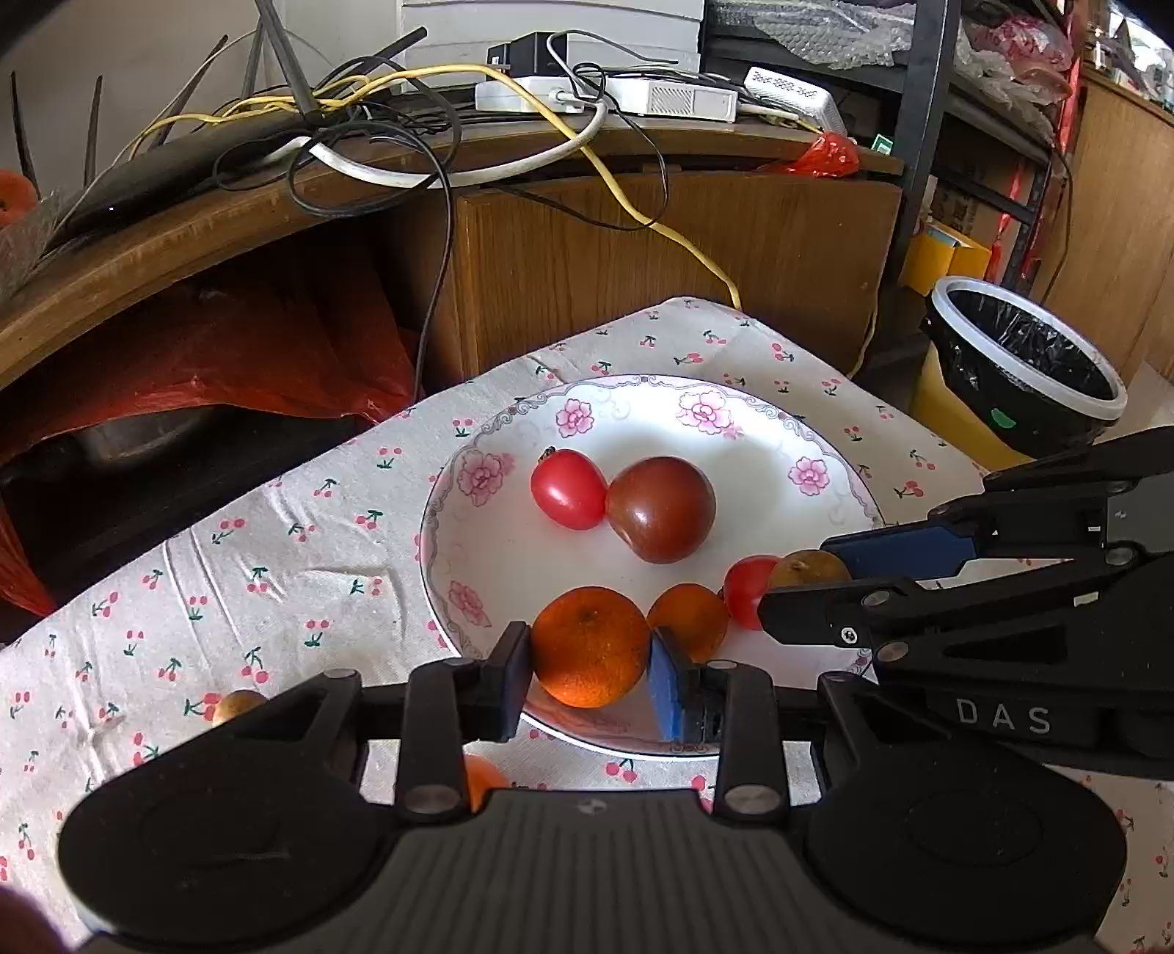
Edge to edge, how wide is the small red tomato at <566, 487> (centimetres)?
~3.4 centimetres

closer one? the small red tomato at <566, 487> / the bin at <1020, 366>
the small red tomato

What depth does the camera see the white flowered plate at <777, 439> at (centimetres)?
~23.4 centimetres

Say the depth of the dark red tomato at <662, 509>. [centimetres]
~19.0 centimetres

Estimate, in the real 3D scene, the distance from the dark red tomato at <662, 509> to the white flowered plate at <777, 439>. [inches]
~3.1 inches

